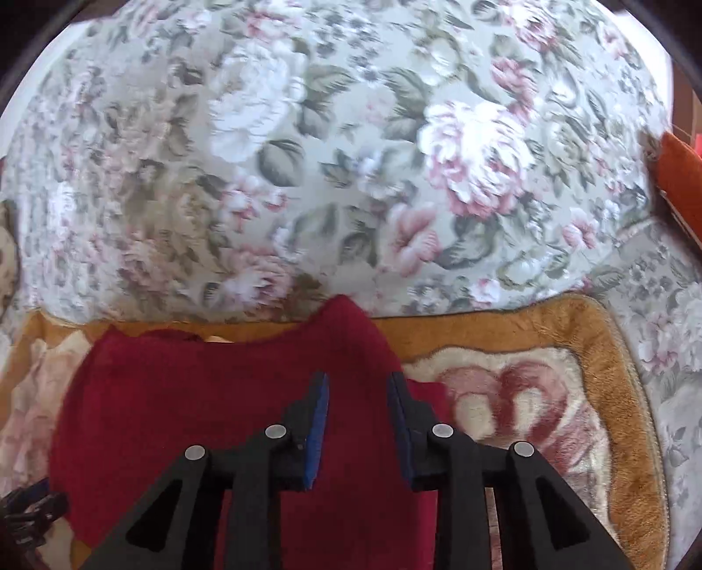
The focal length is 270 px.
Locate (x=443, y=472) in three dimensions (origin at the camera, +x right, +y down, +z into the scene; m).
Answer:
(0.026, 0.046, 0.064)

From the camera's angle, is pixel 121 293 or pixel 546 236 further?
pixel 121 293

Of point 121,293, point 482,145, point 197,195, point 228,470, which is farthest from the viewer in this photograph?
point 121,293

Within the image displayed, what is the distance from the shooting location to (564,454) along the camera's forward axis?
0.490 feet

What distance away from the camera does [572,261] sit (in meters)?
0.225

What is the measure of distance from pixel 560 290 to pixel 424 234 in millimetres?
182

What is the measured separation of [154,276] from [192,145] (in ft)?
0.512

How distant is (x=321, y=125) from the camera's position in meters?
0.201

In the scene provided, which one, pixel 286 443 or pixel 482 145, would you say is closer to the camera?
pixel 286 443

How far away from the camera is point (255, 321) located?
29.0 centimetres

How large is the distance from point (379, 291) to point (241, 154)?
0.192 m

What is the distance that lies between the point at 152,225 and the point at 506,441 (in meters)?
0.399

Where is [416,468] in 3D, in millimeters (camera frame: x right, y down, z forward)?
(18, 45, 66)

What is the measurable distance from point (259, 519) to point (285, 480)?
0.019m

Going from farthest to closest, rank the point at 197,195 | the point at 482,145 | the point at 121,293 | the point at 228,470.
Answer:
the point at 121,293 → the point at 197,195 → the point at 482,145 → the point at 228,470

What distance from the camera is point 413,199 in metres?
0.222

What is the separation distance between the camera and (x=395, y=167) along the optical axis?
21.3 centimetres

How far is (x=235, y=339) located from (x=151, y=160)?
0.764 feet

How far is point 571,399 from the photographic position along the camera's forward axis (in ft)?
0.577

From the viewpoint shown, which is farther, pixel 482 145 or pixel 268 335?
pixel 268 335

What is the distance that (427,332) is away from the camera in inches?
10.37

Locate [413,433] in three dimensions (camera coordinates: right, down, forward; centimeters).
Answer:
(1.9, 3.8, 7.8)

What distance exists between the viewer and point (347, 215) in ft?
0.752
